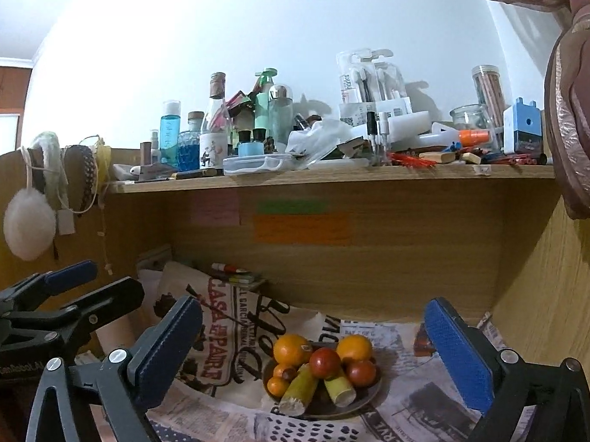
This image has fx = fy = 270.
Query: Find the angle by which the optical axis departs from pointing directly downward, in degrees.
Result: ~83 degrees
